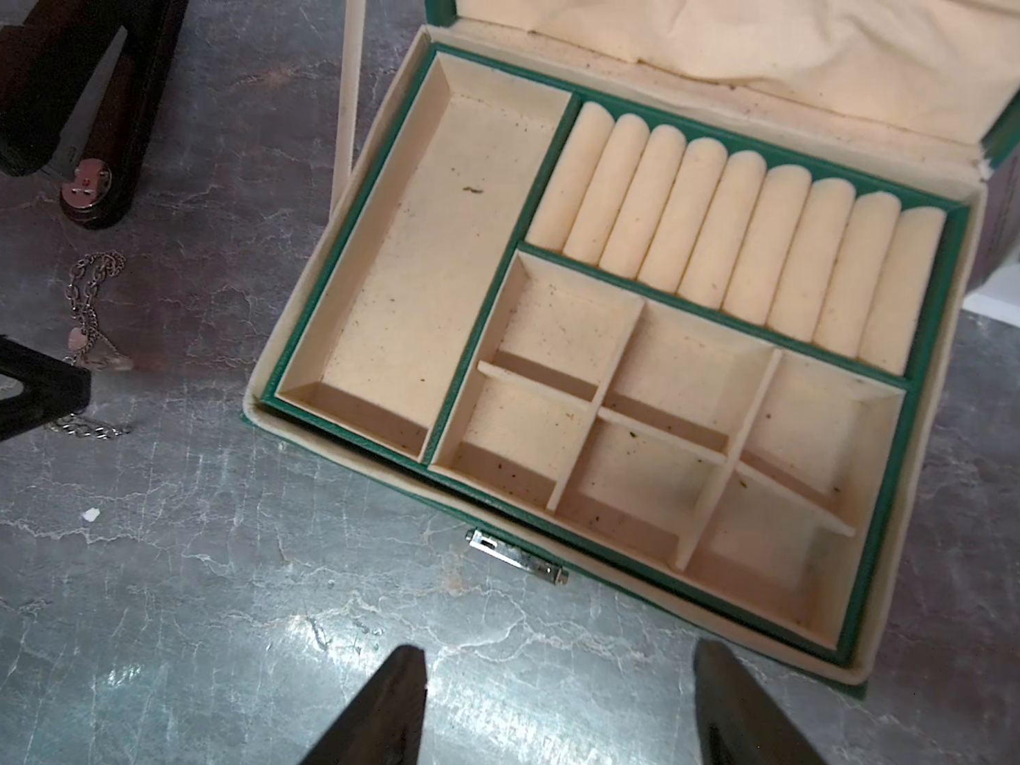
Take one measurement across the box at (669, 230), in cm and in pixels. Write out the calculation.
Physical span ≈ 22.5 cm
Edges: (376, 120), (951, 336)
Apparent span = √((951 − 376)² + (336 − 120)²) = 614 px
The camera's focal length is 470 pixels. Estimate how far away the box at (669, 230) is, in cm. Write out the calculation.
Distance = focal length × physical span ÷ apparent span = 470 × 22.5 ÷ 614 = 17.2 cm
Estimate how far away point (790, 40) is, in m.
0.168
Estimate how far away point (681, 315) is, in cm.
17.0
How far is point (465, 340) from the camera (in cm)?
18.9
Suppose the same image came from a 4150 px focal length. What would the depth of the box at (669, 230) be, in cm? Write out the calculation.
Distance = focal length × physical span ÷ apparent span = 4150 × 22.5 ÷ 614 = 152.1 cm
